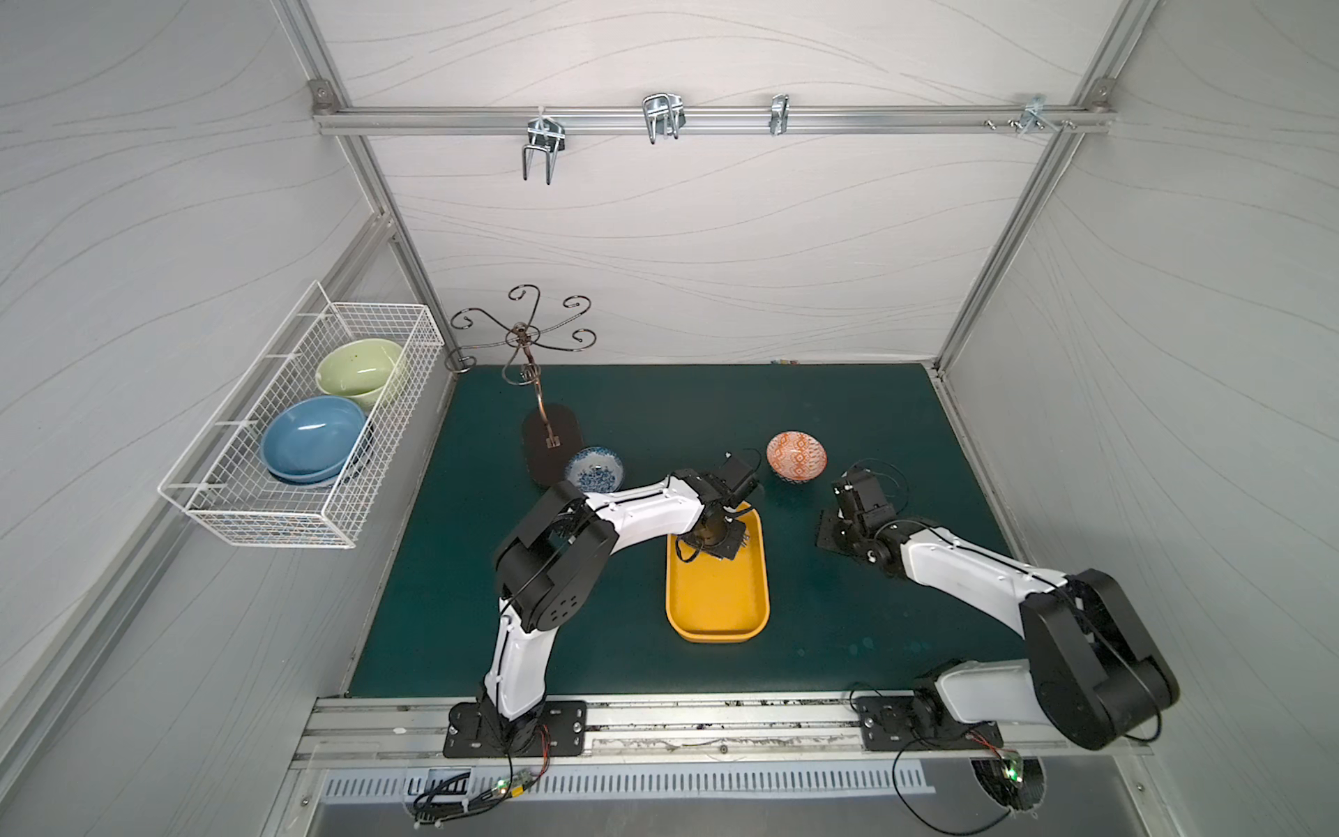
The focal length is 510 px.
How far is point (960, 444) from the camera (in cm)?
111.0
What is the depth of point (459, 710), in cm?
74.4
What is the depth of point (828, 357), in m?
1.26
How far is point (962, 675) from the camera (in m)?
0.63
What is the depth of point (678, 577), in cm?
90.8
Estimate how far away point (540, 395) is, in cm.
94.3
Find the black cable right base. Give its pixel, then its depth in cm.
(904, 740), 74.0 cm
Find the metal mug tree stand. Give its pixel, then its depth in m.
(524, 337), 0.839 m
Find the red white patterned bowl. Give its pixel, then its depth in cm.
(796, 455), 105.8 cm
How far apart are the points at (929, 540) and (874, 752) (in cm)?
35.3
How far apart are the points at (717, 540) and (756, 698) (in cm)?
24.6
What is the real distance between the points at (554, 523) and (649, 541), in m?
0.14
